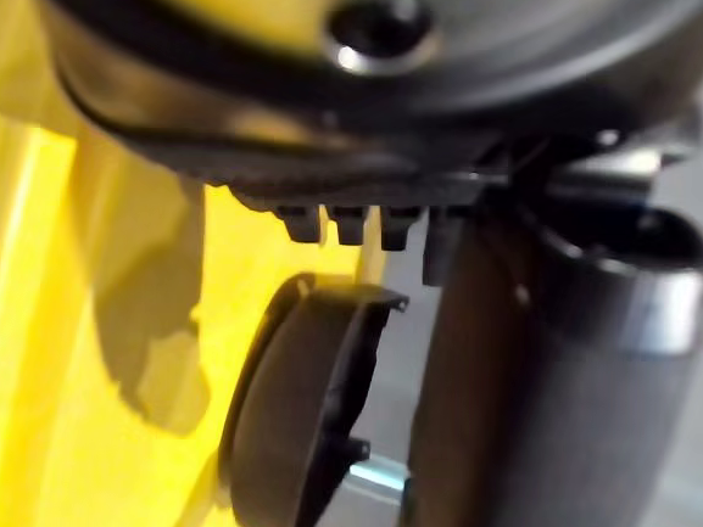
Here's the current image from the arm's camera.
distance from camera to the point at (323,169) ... 5.8 cm
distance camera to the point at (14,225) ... 6.7 cm
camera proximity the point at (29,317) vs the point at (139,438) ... the point at (29,317)
